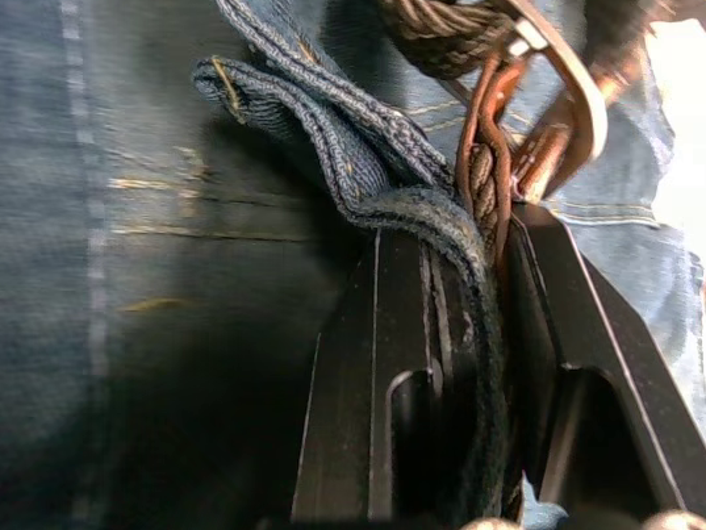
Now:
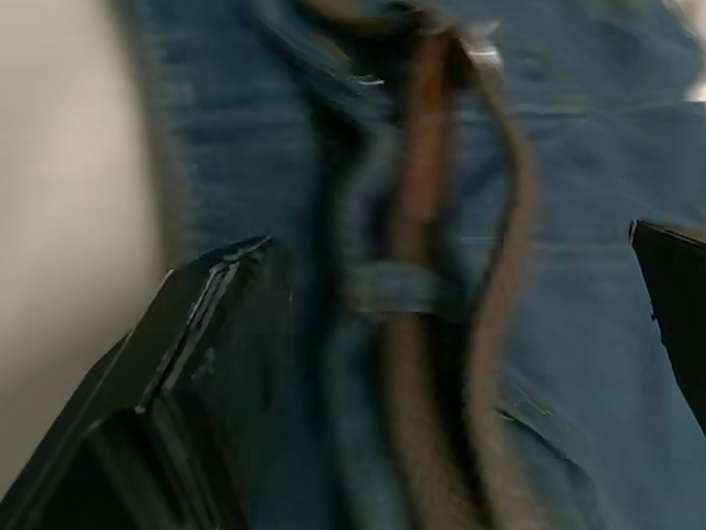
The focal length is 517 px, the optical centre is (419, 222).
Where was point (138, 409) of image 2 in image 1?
on the gripper
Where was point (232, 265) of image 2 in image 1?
on the gripper
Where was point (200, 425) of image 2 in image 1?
on the gripper
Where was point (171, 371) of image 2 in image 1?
on the gripper
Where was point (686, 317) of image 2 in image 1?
on the gripper
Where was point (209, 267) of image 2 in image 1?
on the gripper
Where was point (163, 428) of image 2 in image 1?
on the gripper
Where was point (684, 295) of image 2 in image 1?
on the gripper
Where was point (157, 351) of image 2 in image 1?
on the gripper
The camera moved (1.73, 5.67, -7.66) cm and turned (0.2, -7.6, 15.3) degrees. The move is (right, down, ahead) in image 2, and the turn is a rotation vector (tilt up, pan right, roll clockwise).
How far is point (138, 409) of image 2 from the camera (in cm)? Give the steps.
Match in image 1: it moves with the camera, so can't triangulate
Depth by eye ≈ 5.5 cm
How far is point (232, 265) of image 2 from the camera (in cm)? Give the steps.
Match in image 1: it moves with the camera, so can't triangulate
Depth by eye ≈ 7.6 cm
